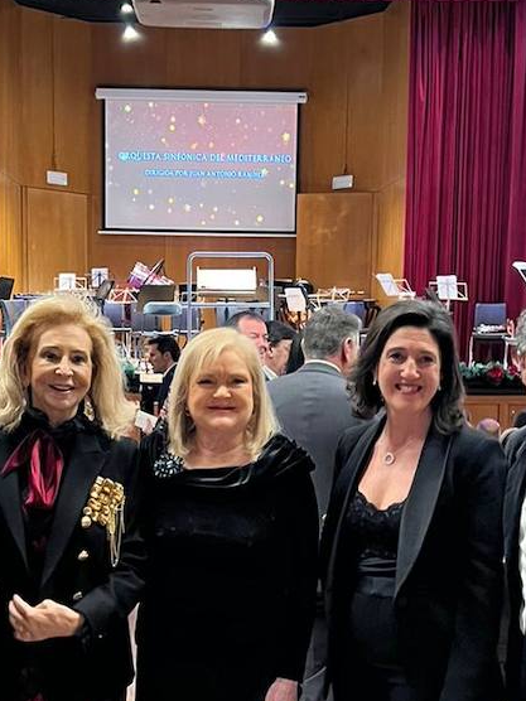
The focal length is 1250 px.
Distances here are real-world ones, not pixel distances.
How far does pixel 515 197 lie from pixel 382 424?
14.9 meters

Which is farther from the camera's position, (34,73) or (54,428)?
(34,73)

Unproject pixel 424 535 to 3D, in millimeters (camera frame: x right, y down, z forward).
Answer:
(312, 357, 2400)

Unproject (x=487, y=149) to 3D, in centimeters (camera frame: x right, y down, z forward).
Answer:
(296, -262, 1713)

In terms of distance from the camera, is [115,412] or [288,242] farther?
[288,242]

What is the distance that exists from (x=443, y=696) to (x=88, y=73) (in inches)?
655

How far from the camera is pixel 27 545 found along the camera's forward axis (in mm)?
2364

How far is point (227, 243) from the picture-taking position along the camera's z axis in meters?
17.8

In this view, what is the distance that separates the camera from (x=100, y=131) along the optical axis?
59.0ft

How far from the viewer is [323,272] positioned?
17781mm

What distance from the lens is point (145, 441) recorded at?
2568 millimetres

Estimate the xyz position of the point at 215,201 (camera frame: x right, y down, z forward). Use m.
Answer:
(-0.67, -2.03, 17.76)

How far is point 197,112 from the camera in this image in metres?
17.9

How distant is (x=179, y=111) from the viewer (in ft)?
58.8

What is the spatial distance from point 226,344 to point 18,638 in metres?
0.70

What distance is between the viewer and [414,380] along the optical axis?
2500 millimetres

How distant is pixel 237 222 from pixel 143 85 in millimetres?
2323

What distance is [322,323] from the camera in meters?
4.12

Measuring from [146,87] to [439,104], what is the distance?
4.07 metres

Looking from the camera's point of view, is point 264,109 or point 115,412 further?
point 264,109

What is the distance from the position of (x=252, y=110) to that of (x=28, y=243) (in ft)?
12.0
